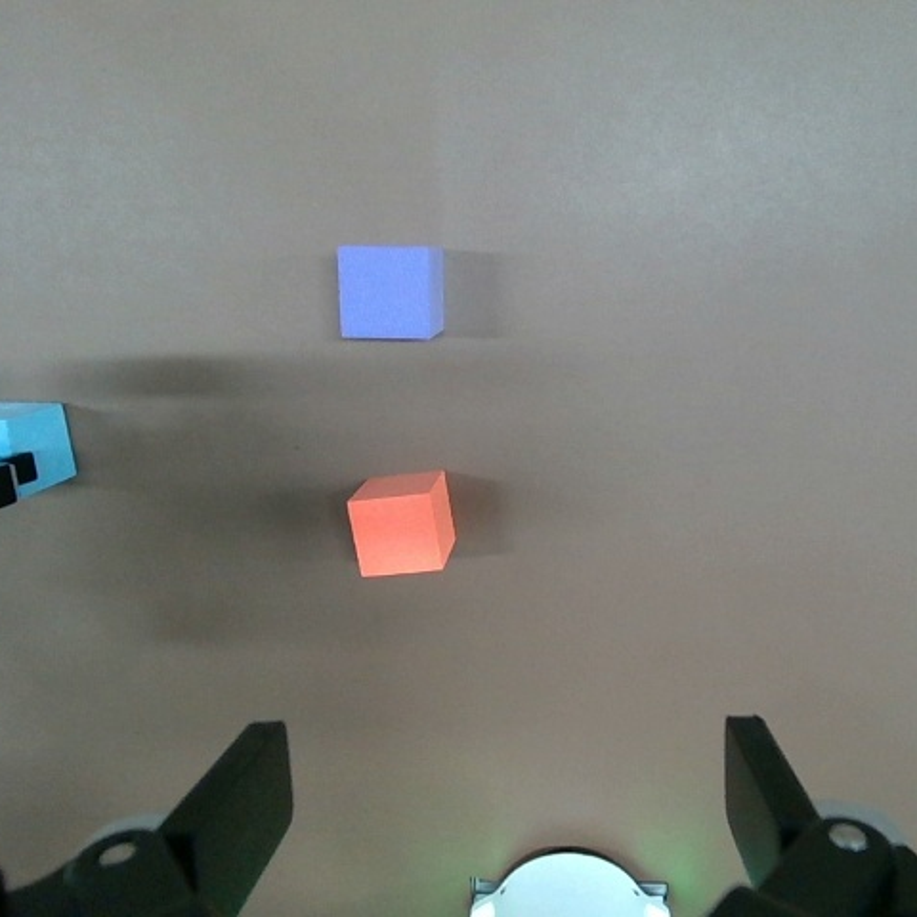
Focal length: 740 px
Best lateral move for the gripper to line up with the purple block near (390, 293): left.
Considering only the image's vertical axis, the way the purple block near (390, 293) lies from the orange block near (402, 522) is up.
to line up with the gripper, the orange block near (402, 522) should go in the frame to the right.
